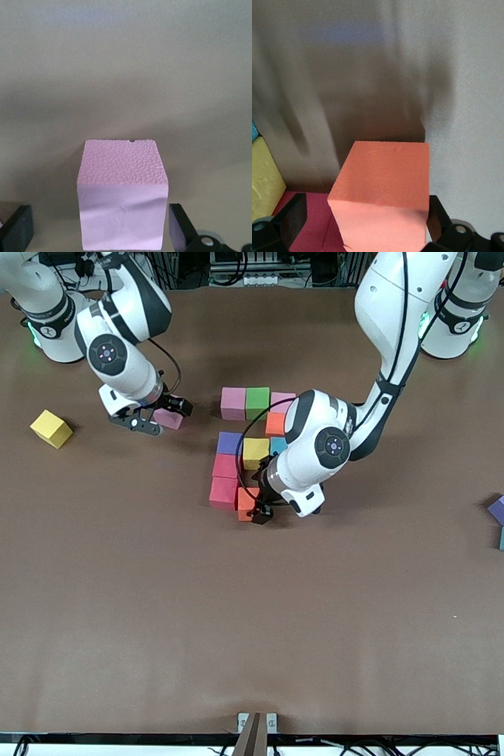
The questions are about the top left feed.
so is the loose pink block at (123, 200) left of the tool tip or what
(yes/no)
no
